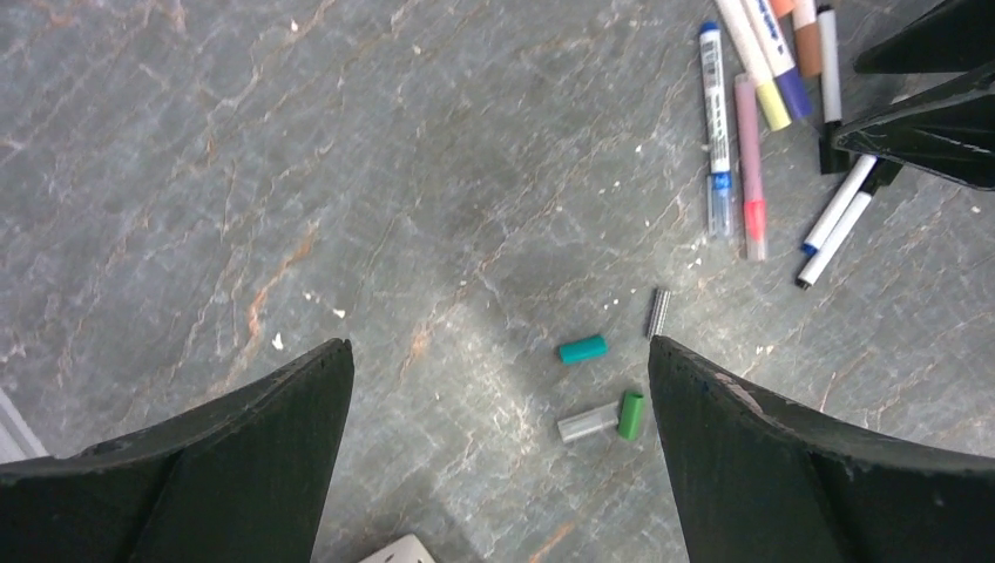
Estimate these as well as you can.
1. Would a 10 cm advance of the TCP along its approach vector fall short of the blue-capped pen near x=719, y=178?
yes
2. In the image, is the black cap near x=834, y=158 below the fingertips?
no
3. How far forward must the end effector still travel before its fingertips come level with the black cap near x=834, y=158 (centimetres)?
18.2
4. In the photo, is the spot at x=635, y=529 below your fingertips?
yes
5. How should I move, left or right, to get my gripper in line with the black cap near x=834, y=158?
right
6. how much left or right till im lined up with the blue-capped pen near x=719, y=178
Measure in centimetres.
right 14.0
